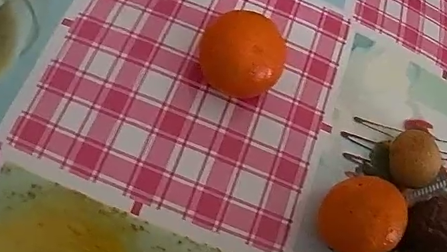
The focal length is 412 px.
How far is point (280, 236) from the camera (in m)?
0.165
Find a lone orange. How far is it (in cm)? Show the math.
Location: (243, 54)
Edge pixels: (222, 94), (261, 14)
Size in the image = √((261 − 222)² + (94 − 14)²) = 89 px
Actual size ≈ 3.6 cm
Distance from the camera = focal length × actual size ÷ size in the image = 412 × 3.6 ÷ 89 = 16.7 cm
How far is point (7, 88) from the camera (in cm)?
15.8
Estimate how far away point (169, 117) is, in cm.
16.9
